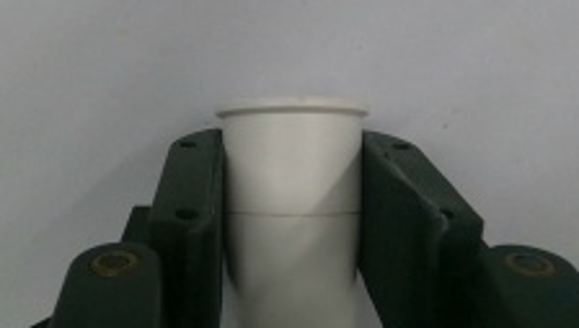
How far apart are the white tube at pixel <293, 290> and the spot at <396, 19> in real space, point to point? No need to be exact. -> 2 in.
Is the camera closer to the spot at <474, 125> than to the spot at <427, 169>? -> No.
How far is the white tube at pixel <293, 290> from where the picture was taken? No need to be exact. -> 3 in.
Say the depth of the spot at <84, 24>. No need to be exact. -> 4 in.
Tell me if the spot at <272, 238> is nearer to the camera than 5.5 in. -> Yes.
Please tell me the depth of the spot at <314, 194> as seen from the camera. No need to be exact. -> 3 in.
